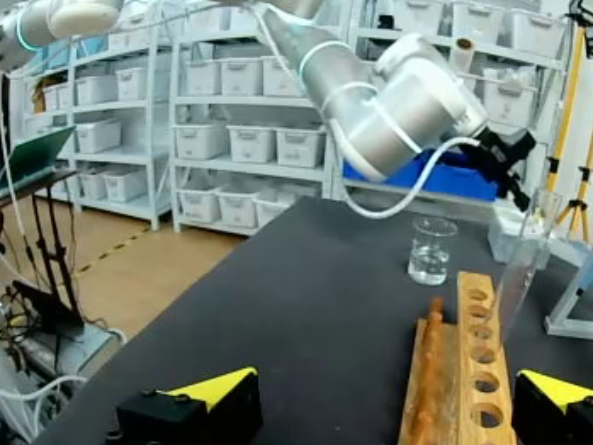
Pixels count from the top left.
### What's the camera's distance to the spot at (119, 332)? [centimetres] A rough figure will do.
152 centimetres

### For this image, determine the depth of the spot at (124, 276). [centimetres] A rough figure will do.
202 centimetres

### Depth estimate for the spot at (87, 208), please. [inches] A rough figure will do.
125 inches

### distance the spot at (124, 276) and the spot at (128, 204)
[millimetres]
988 millimetres

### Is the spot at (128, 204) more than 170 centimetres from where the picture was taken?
Yes

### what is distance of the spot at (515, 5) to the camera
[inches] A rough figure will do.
67 inches

